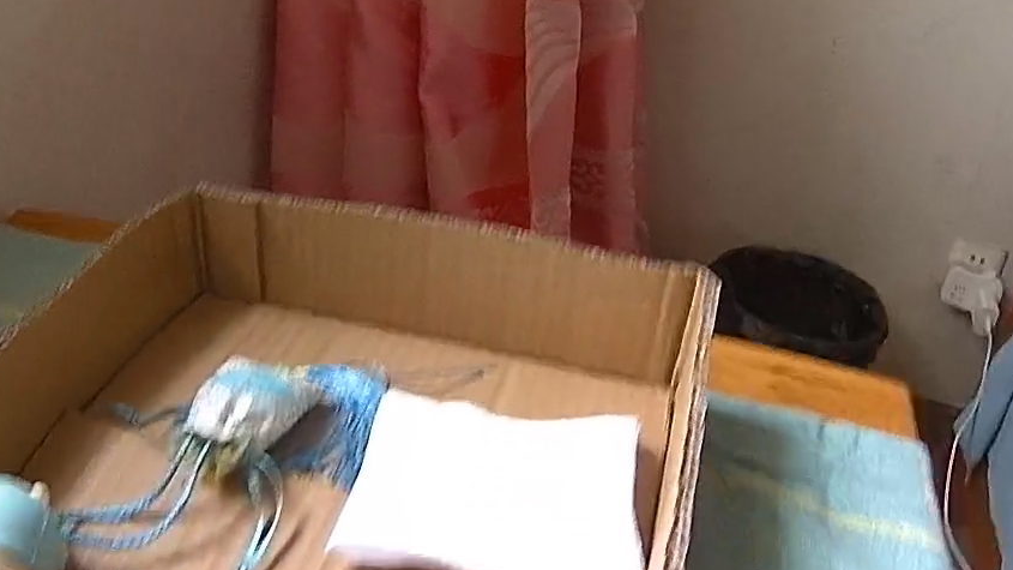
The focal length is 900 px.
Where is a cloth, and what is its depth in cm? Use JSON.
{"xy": [460, 489], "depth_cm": 32.9}
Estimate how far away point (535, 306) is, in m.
0.402
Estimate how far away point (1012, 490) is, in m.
0.886
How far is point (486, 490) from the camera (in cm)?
33.0
